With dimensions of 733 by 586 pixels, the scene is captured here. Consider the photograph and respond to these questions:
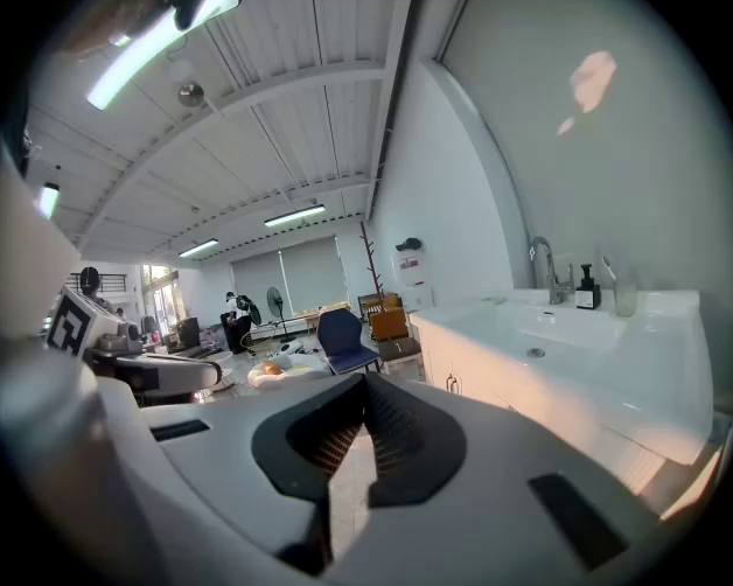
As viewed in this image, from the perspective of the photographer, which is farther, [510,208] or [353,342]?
[353,342]

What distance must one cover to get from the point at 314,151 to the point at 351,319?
231.3cm

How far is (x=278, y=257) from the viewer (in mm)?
4534

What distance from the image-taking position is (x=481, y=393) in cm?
43.8

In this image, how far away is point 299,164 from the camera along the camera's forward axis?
2.158 m

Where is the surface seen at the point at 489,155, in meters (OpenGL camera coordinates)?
(0.686, 0.759, -0.699)

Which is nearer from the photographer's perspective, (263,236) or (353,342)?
(353,342)

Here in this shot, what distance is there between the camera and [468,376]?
1.652 feet

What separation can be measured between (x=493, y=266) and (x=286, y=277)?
15.580ft

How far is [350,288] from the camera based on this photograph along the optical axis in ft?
15.498

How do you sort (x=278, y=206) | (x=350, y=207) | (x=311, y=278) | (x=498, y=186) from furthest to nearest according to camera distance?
(x=311, y=278) > (x=350, y=207) > (x=278, y=206) > (x=498, y=186)

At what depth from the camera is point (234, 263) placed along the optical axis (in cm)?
442.5

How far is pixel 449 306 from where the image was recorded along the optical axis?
938 millimetres

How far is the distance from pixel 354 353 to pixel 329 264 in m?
3.483

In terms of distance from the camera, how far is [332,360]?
1.493 meters

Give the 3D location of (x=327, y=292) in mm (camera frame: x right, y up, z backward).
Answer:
(-1067, 14, -4732)

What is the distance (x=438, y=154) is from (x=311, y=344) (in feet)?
12.190

